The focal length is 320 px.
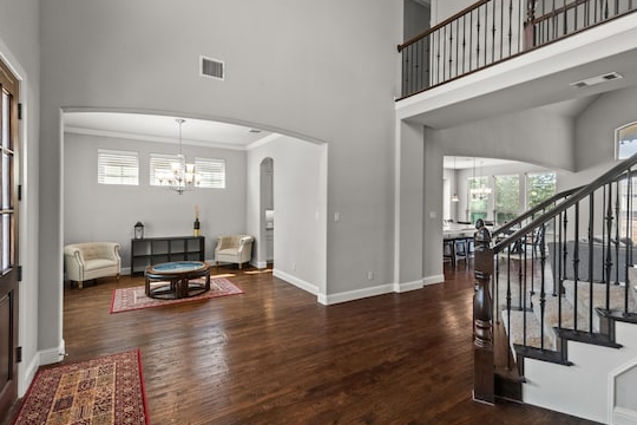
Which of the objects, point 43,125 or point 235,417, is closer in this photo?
point 235,417

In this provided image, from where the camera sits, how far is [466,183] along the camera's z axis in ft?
41.0

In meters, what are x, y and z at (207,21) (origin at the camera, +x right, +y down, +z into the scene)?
(-1.31, -2.24, 3.68)

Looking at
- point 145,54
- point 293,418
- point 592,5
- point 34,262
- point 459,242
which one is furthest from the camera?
point 459,242

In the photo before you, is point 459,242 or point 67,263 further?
point 459,242

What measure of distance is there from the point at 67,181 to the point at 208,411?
6.13m

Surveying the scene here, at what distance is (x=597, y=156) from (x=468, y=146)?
4.53 meters

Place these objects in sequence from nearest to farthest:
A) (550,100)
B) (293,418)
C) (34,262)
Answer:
(293,418), (34,262), (550,100)

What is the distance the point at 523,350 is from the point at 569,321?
50cm

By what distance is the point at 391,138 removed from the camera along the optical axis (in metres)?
5.30

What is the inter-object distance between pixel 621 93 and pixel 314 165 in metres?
8.07

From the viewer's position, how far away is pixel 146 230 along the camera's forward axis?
716 centimetres

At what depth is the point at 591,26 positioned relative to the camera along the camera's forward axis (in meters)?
3.06

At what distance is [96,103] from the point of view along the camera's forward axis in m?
3.11

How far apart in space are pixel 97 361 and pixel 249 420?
178 centimetres

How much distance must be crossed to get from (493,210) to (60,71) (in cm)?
1232

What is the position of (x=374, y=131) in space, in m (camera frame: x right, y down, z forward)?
(0.90, -1.31, 5.14)

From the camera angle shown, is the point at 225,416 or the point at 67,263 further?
the point at 67,263

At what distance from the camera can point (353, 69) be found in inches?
193

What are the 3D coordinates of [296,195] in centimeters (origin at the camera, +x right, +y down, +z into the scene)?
(-41, -33, 595)

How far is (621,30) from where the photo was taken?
2908 millimetres

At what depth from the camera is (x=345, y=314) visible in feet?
14.3

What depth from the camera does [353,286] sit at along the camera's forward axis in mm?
5031
